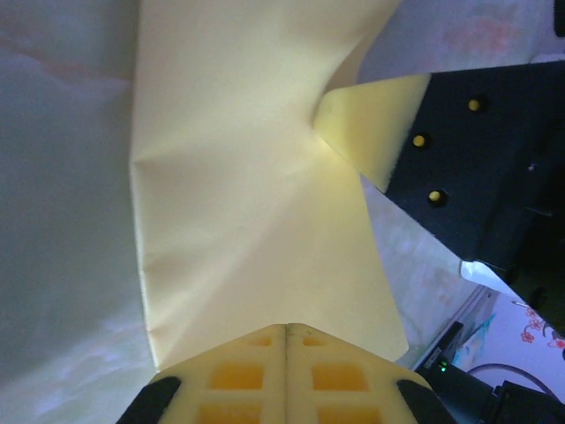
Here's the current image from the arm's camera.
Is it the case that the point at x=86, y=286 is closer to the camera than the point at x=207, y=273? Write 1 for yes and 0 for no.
1

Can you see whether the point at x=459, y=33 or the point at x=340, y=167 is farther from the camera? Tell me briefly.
Farther: the point at x=459, y=33

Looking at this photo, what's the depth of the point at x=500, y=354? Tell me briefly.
66.0 centimeters or so.

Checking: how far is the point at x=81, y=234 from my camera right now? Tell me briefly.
Its depth is about 8.0 centimeters.

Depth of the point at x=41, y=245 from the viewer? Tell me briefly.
Maybe 7.5 centimeters.

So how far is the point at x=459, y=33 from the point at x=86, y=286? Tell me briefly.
About 22.7 centimeters apart.

